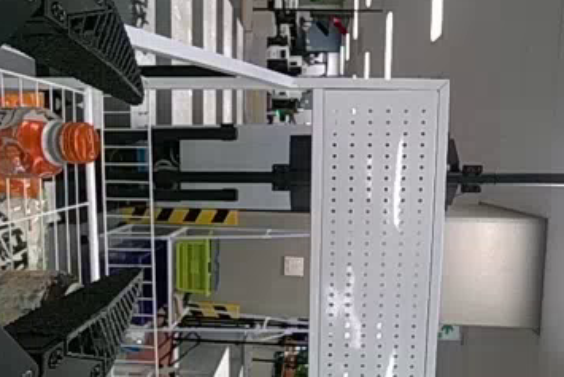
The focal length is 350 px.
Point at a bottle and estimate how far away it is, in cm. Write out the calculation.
Pixel: (38, 142)
Edge pixels: (45, 110), (45, 177)
Apparent size = 177 - 110 = 67 px
Physical size ≈ 5.9 cm
Distance from the camera = focal length · physical size / apparent size = 350 · 5.9 / 67 = 30.8 cm
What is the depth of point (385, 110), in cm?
48.1
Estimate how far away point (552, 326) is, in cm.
196.6
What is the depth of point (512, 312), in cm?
207.8
